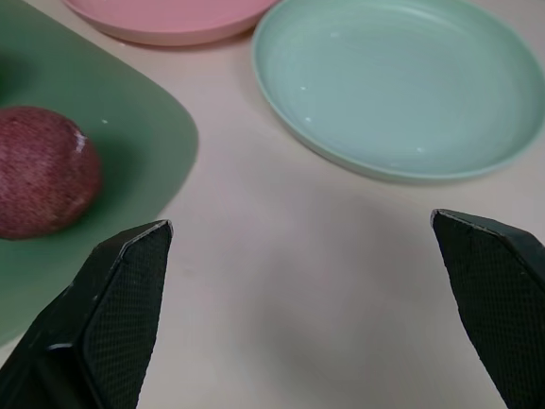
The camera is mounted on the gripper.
Where in the image do you see the mint plate, and how far from the camera (in cm)? (397, 76), 27.4 centimetres
What depth does the camera see point (137, 54) at? Measure in cm. Digits only. 28.0
Compute the depth of point (136, 56) in camera coordinates. Measure in cm. Digits only. 27.9
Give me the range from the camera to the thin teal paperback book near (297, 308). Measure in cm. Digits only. not found
